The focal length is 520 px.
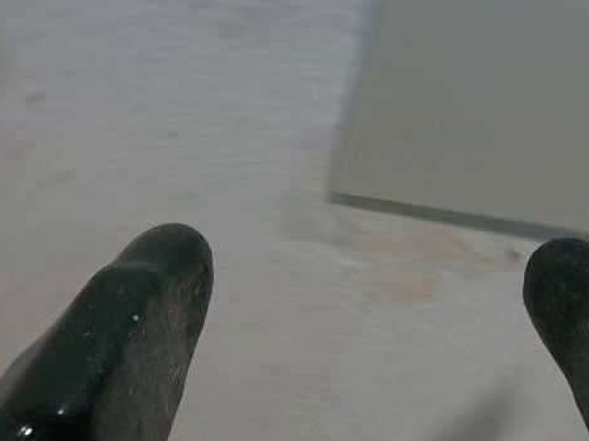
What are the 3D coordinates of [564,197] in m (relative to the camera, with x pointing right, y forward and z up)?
(0.113, 0.207, 0.010)

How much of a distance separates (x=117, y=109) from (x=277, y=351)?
132 millimetres

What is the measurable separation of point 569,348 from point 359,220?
0.445ft

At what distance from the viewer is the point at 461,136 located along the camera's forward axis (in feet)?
0.647

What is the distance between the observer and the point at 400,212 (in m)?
0.215

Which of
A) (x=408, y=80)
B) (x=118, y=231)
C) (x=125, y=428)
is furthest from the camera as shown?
(x=118, y=231)

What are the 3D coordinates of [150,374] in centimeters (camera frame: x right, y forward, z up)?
(-2.0, 7.3, -2.1)

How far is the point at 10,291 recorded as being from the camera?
0.239 m

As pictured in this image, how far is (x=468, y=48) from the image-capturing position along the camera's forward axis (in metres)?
0.181

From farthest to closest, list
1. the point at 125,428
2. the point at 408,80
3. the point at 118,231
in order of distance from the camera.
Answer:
the point at 118,231
the point at 408,80
the point at 125,428

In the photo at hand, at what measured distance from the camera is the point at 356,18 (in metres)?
0.179

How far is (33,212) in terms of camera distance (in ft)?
0.722

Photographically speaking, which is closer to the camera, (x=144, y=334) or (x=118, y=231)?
(x=144, y=334)

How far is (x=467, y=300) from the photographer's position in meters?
0.236

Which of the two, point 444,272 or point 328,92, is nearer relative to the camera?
point 328,92

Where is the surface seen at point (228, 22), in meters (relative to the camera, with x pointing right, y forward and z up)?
(-0.023, 0.182, 0.070)

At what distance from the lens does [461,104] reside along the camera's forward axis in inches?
7.53

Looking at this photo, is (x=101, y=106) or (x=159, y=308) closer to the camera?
(x=159, y=308)

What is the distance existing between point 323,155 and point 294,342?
3.82 inches

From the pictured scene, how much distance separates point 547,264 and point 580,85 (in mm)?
126

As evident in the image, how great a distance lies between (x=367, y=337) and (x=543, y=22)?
0.156 meters

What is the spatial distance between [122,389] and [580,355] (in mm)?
70

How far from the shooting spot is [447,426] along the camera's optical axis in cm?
27.6
